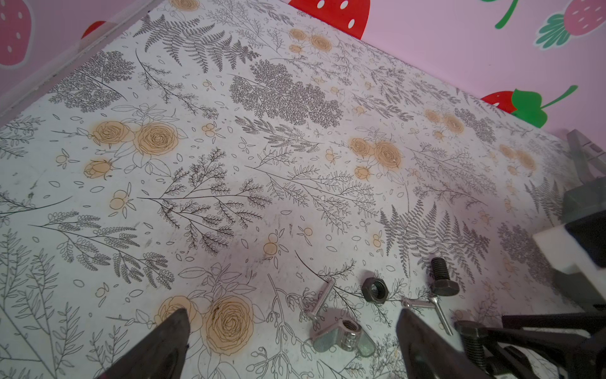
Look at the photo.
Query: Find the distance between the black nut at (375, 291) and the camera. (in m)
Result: Roughly 0.205 m from the viewpoint.
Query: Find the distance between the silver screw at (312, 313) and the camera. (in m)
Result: Roughly 0.180 m from the viewpoint.
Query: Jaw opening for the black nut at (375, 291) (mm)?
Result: That'd be about 25 mm.
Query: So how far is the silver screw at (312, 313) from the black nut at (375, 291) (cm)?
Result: The distance is about 6.8 cm.
